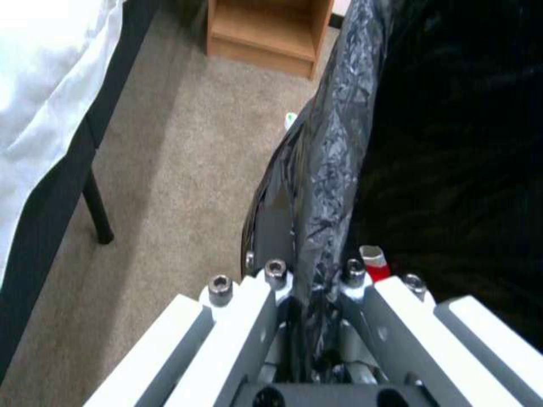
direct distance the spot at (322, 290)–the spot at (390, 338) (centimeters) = 2.2
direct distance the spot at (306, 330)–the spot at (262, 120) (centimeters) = 80.0
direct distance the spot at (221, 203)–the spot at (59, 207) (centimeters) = 37.6
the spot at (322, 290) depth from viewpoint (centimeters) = 8.9
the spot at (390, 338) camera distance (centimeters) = 7.7
